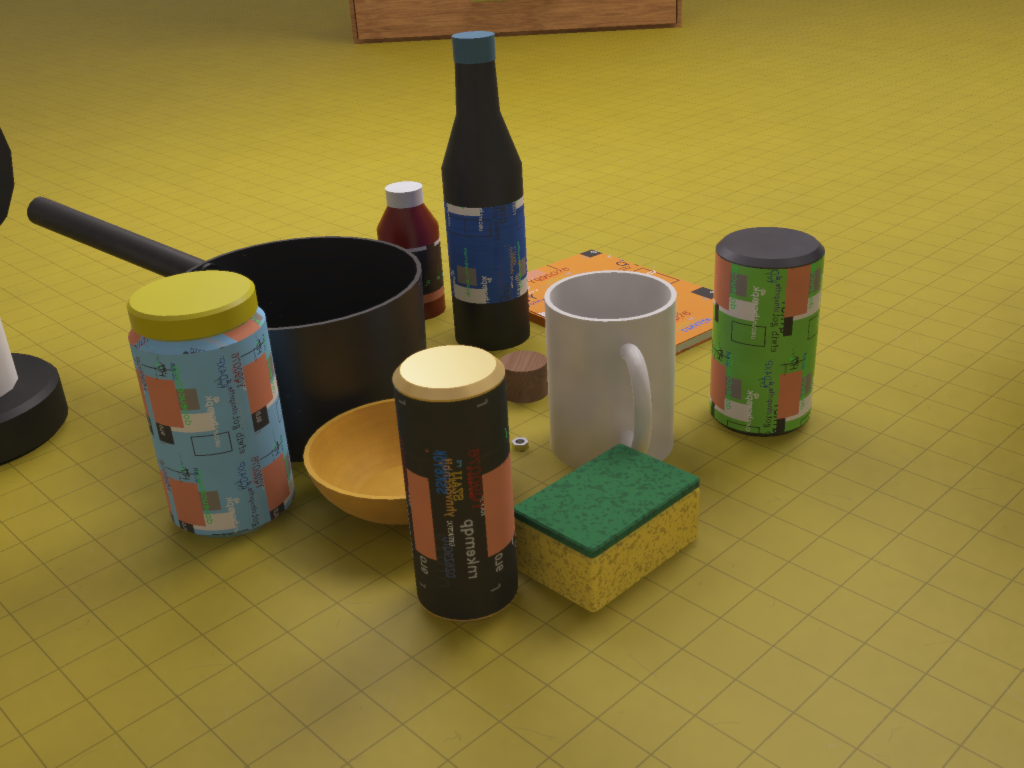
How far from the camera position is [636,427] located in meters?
0.600

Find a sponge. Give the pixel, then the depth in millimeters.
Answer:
[606, 525], 536 millimeters

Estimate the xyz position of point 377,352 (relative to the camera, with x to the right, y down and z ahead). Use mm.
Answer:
(-86, -20, 675)

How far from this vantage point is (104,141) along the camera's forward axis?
150.1 cm

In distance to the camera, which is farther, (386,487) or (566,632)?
(386,487)

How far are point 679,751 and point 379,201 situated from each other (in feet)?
2.755

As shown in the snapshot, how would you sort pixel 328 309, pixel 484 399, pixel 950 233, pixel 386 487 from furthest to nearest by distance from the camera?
pixel 950 233 > pixel 328 309 > pixel 386 487 > pixel 484 399

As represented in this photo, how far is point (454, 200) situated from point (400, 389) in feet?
1.049

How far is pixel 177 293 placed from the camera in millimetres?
577

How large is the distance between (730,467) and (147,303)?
0.354m

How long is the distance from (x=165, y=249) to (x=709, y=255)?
19.03 inches

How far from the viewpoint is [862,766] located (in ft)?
1.452

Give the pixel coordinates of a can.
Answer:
(765, 329)

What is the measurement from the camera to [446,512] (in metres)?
0.502

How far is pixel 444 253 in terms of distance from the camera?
40.18 inches

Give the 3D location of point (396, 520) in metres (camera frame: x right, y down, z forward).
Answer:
(-0.064, 0.076, 0.590)

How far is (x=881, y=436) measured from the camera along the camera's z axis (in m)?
0.678

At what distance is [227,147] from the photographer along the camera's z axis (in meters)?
1.434

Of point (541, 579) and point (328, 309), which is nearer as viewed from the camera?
point (541, 579)
